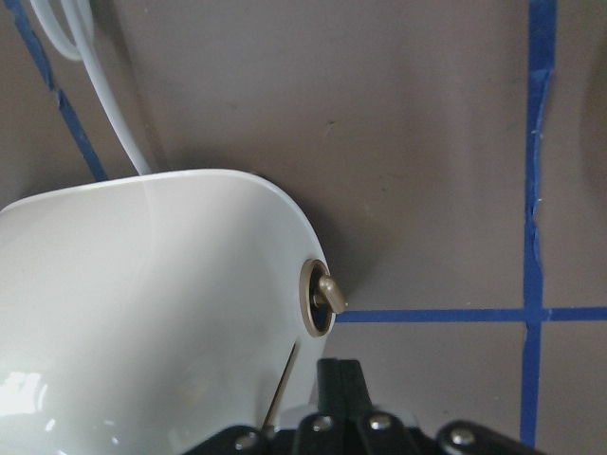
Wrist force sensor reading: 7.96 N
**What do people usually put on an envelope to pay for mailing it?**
A postage stamp

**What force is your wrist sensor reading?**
7.96 N

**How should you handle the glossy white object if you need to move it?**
Grip it gently and move it slowly so its smooth surface doesn't slip or get scratched and the cord isn't pulled.

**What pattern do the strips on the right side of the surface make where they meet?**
A cross

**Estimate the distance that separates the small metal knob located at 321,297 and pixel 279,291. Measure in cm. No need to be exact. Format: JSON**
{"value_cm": 3}

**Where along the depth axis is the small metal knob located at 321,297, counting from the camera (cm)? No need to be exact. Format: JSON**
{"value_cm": 21}

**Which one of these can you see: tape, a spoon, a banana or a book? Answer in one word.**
Tape

